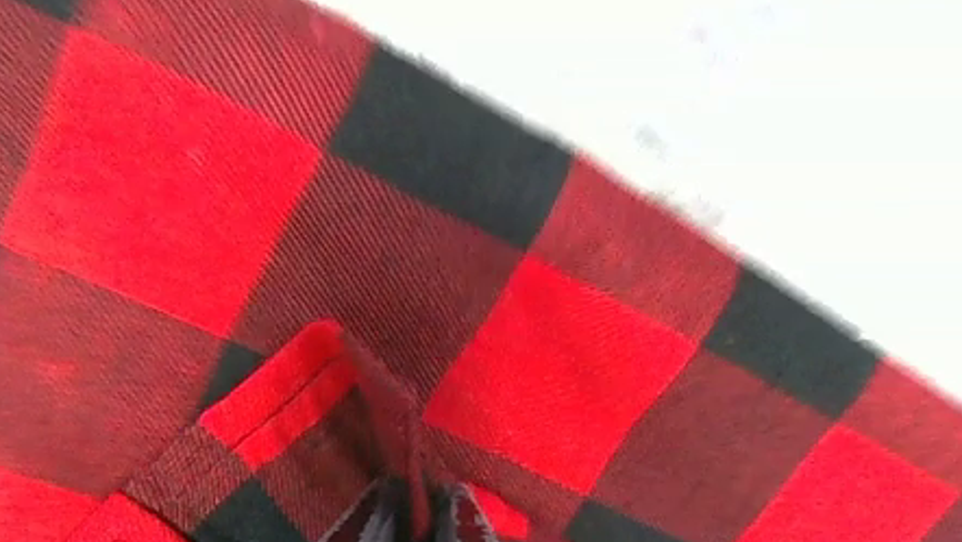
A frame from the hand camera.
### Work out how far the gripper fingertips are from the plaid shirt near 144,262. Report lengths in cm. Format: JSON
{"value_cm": 6.2}

